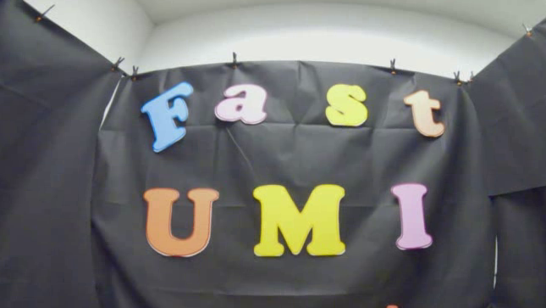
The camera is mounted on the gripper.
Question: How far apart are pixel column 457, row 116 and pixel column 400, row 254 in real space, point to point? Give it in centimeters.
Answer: 82.0

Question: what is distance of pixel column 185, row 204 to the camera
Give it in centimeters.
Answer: 105.5

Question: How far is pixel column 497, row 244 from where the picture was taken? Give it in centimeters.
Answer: 82.0

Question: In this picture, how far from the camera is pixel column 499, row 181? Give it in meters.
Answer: 0.882

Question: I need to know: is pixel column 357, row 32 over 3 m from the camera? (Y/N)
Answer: N

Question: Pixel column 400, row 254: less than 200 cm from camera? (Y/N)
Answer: Y

